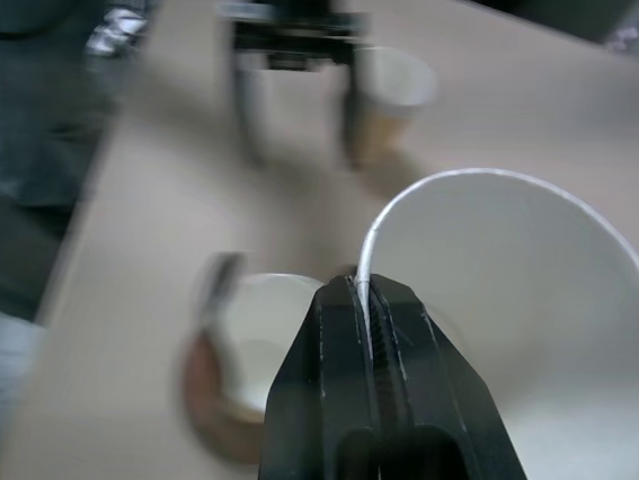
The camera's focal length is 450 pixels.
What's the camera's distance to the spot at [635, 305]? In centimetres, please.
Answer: The camera is 11.1cm from the spot at [635, 305].
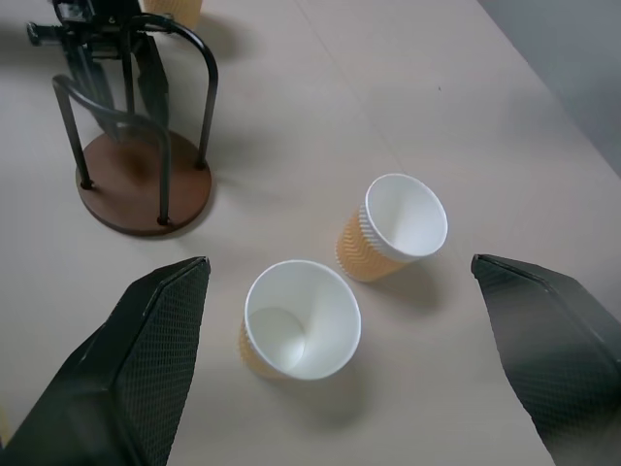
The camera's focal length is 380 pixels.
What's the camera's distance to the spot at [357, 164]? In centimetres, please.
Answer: The camera is 41.8cm from the spot at [357, 164].
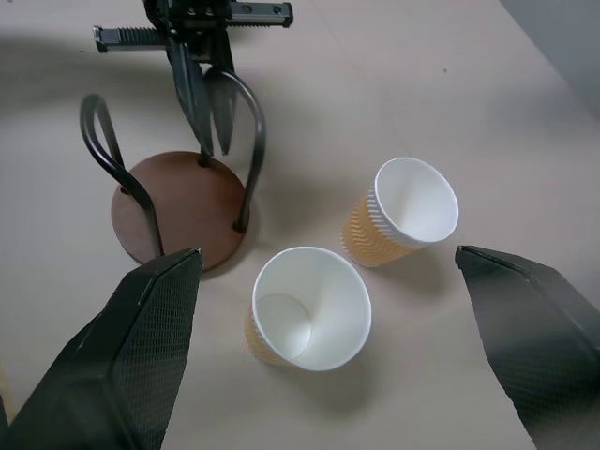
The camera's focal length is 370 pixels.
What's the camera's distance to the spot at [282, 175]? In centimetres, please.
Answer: The camera is 34.6cm from the spot at [282, 175].
